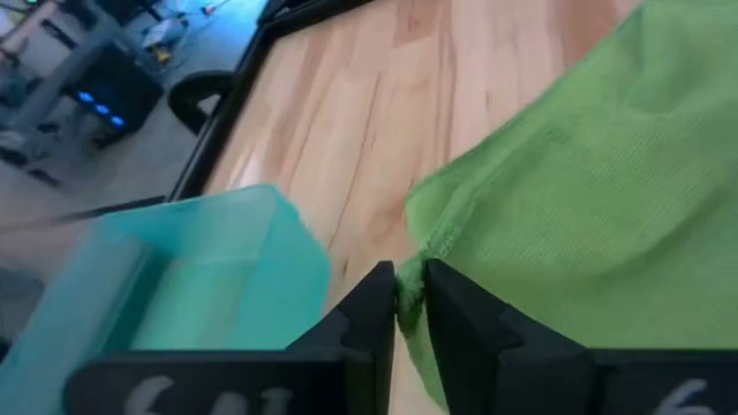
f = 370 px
range to the teal basket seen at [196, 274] from gripper tips:
22.7 centimeters.
end effector approach distance the green towel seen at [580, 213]:
5.6 centimeters.
the green towel offset left or right of the fingertips:
8.1 centimeters right.
